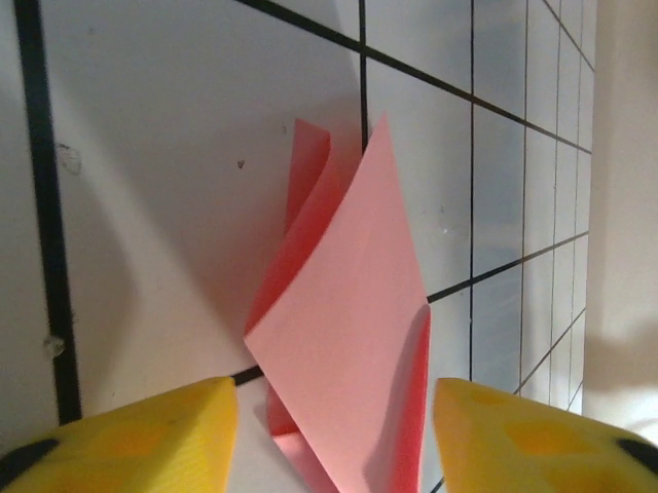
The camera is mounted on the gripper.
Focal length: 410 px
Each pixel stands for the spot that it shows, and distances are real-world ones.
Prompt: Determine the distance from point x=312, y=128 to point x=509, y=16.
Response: Roughly 211 mm.

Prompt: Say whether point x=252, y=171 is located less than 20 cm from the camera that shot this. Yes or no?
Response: yes

